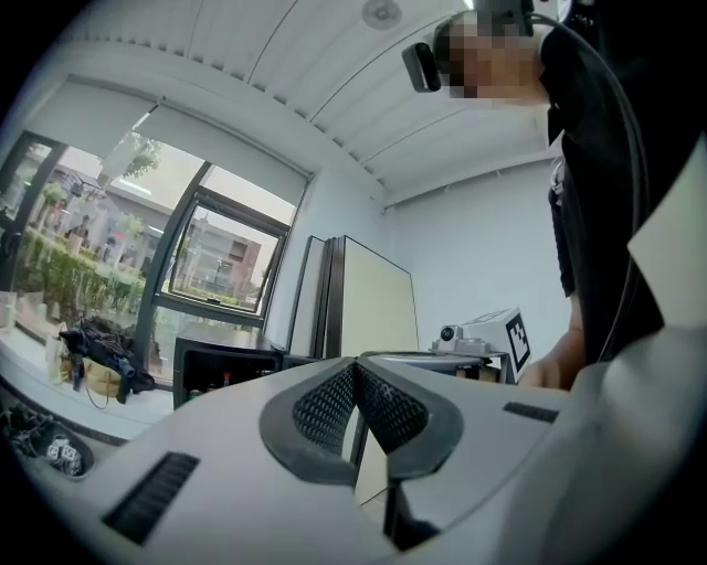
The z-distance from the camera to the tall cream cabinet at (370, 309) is 1.10 metres.
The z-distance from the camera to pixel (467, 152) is 1.26 metres.
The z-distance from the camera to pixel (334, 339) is 0.90 metres.
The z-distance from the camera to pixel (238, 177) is 1.15 metres.
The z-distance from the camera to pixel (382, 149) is 1.49 metres.
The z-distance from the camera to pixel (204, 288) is 1.08 metres.
